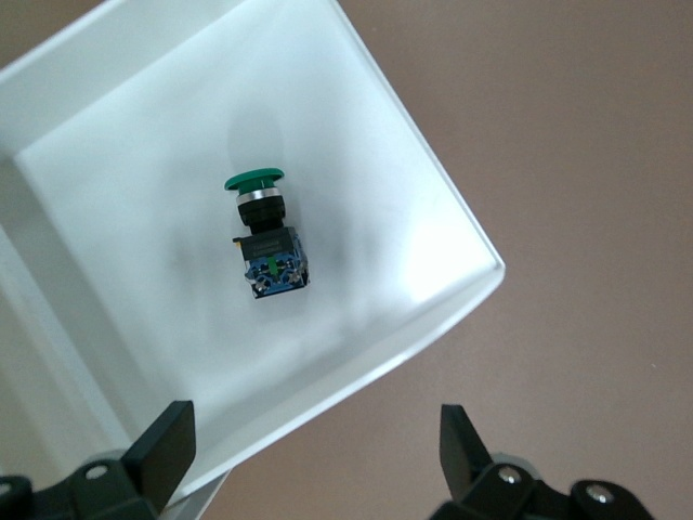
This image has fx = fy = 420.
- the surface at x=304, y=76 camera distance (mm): 303
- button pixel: x=262, y=233
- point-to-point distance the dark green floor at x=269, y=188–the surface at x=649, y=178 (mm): can't see any dark green floor
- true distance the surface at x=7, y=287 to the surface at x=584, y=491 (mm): 379
